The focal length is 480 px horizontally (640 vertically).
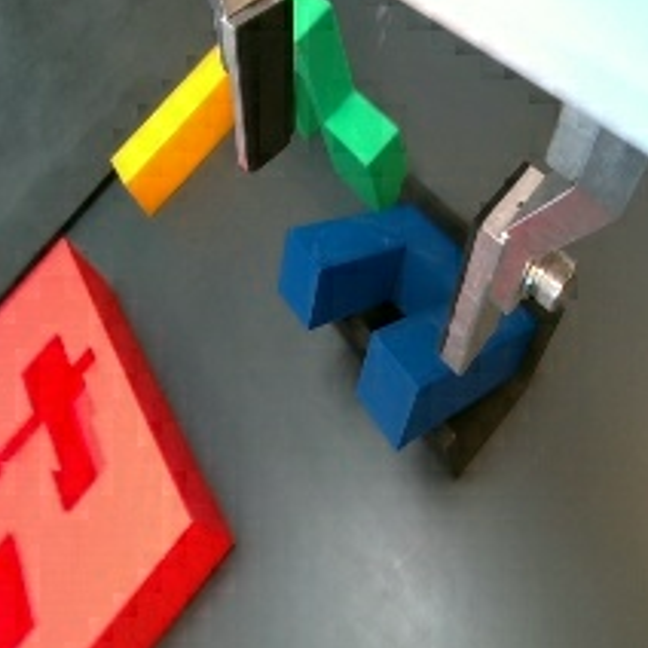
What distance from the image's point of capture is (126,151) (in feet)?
1.412

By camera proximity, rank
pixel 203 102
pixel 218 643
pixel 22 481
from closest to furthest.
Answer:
pixel 218 643, pixel 22 481, pixel 203 102

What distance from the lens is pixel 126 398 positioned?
304mm

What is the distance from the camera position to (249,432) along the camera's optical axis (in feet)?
1.080

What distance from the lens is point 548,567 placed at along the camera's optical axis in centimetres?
24.5

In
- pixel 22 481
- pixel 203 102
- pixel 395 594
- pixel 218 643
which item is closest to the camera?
pixel 395 594

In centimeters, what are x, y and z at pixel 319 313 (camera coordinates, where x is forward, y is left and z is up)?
(25.6, 0.2, 0.4)

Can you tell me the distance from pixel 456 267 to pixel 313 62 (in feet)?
0.464

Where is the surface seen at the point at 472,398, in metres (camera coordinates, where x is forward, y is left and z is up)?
(0.251, -0.078, -0.029)

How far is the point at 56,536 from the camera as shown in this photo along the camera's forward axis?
0.284m

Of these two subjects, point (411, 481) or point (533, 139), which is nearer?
point (411, 481)

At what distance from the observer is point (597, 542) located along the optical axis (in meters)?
0.241

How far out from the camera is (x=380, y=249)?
0.875 ft

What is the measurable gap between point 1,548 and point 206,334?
175 mm

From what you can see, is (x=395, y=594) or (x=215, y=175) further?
(x=215, y=175)

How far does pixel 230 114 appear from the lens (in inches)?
17.50

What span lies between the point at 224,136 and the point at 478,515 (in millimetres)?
334

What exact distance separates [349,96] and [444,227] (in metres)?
0.110

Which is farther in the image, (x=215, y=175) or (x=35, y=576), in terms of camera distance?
(x=215, y=175)

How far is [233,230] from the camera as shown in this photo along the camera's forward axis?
0.403 meters

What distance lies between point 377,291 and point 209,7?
1.118ft

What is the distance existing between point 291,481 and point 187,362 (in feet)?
0.385

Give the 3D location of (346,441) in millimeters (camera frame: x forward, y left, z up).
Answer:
(304, -15, -56)
